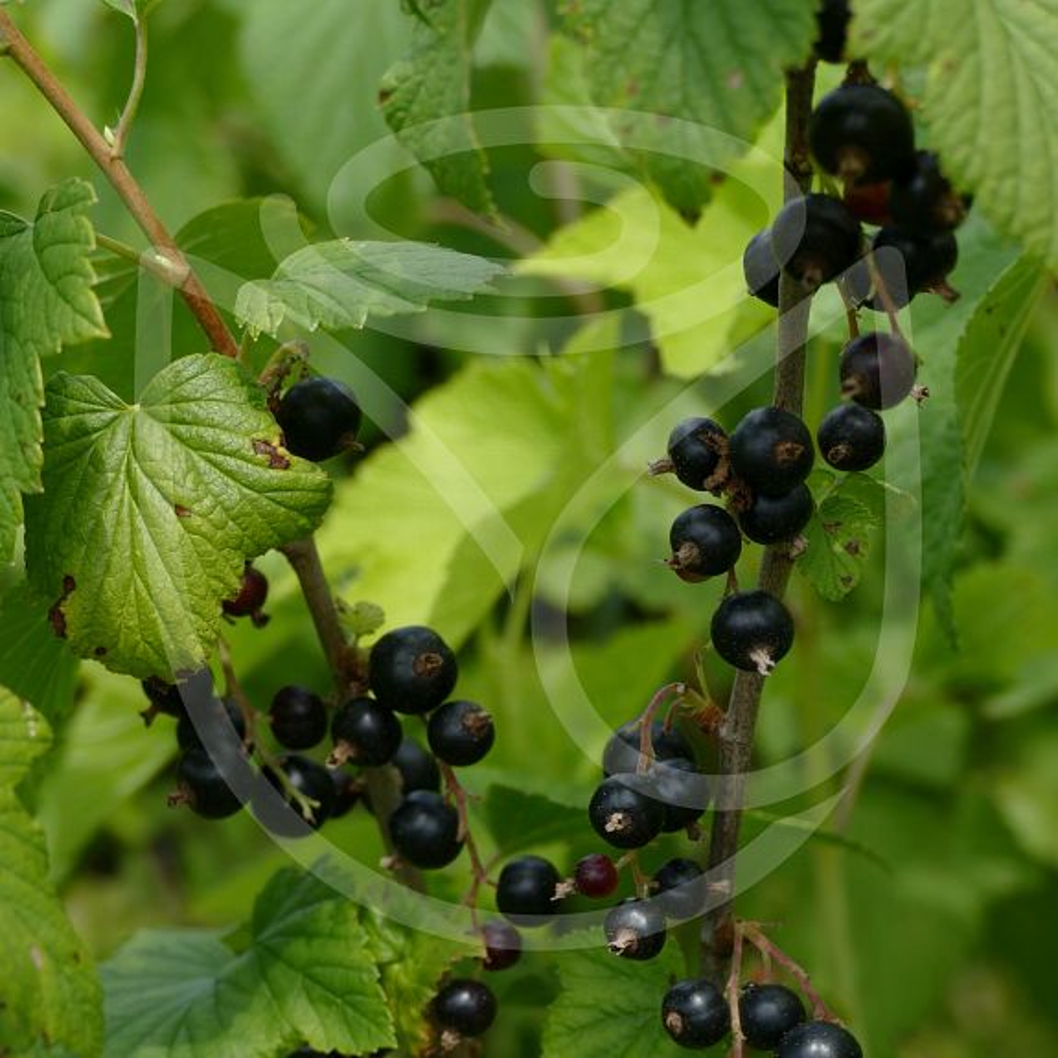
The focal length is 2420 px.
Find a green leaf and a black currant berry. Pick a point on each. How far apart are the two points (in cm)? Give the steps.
Green leaf: at (159, 508), depth ≈ 33.4 cm
Black currant berry: at (862, 135), depth ≈ 29.8 cm
Offset across the image ≈ 10.3 cm
Depth offset = 33.4 - 29.8 = 3.6 cm
Straight-line distance = √(offset across the image² + depth offset²) = √(10.3² + 3.6²) = 10.9 cm
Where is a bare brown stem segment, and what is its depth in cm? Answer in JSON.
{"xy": [770, 571], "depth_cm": 33.7}
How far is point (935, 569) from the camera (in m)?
0.414
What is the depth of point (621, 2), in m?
0.300
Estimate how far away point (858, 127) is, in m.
0.298
